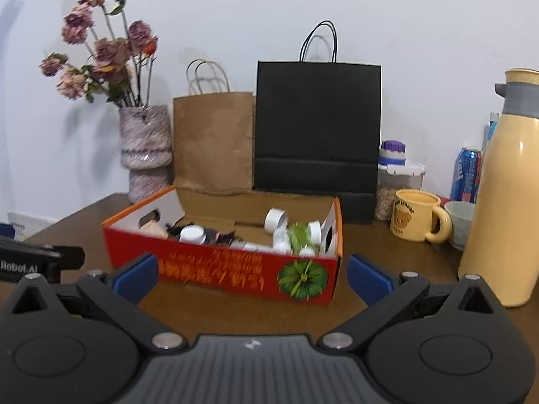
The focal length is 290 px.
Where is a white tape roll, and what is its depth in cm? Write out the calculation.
Pixel: (275, 219)
Edge pixels: (264, 225), (286, 213)
Apparent size = sqrt((286 - 264)^2 + (225 - 213)^2) = 25 px
Real size: about 4.5 cm
Depth = focal length * real size / apparent size = 290 * 4.5 / 25 = 52.2 cm
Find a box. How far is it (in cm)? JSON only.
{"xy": [263, 274], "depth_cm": 33.1}
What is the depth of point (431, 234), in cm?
46.3
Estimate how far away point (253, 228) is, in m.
0.555
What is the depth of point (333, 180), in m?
0.573
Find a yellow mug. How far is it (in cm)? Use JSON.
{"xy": [416, 214], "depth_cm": 47.2}
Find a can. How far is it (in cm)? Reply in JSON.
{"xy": [466, 182], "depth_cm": 57.0}
